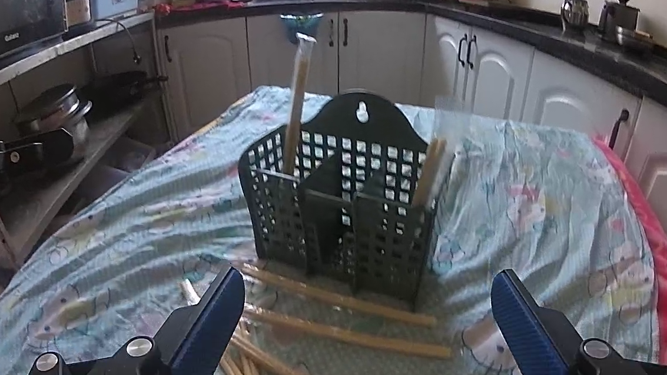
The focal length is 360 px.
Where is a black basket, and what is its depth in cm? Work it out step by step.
Location: (342, 219)
Edge pixels: (320, 273), (356, 92)
Span in the image = √((356 − 320)² + (273 − 92)²) = 185 px
Real span ≈ 17.1 cm
Depth = focal length × real span ÷ span in the image = 360 × 17.1 ÷ 185 = 33.3 cm
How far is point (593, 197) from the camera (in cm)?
44.5
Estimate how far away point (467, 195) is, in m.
0.459
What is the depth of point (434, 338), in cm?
27.5
